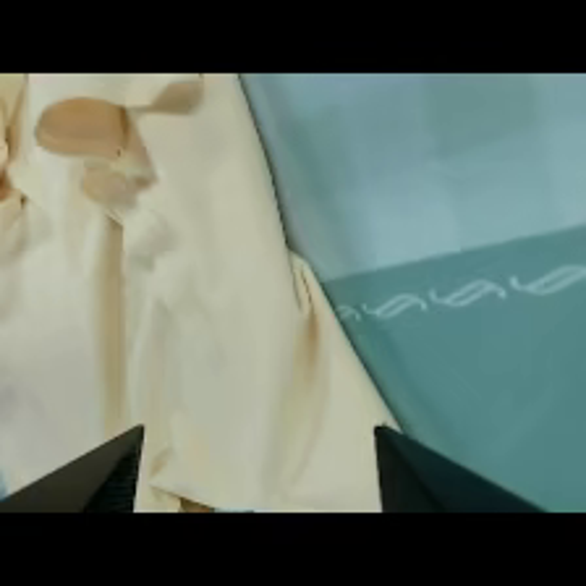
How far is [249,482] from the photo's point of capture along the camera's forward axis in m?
0.327

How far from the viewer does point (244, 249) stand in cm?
31.3

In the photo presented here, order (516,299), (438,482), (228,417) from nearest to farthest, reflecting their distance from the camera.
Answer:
(438,482), (516,299), (228,417)

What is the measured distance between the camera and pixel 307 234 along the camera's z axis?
0.982 feet

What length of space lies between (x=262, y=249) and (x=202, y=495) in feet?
0.478

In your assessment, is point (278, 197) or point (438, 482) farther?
point (278, 197)

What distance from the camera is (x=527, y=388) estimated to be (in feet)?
0.794

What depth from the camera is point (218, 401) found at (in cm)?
33.9

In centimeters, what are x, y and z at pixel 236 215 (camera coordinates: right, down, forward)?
(-0.9, -5.8, 31.4)

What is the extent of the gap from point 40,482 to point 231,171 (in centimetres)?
20.6

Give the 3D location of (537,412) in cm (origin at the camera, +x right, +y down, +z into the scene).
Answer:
(11.4, 3.5, 24.1)

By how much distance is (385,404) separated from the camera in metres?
0.292

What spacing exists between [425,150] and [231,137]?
104 millimetres

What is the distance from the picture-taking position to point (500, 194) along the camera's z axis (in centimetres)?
23.0

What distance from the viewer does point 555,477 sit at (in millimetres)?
242

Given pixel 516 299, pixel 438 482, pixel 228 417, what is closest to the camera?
pixel 438 482

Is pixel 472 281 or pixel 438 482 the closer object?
pixel 438 482

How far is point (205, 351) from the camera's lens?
1.122 ft

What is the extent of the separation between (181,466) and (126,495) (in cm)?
18.0

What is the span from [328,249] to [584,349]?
4.73 inches

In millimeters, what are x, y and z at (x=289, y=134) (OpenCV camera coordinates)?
(17, -93, 291)
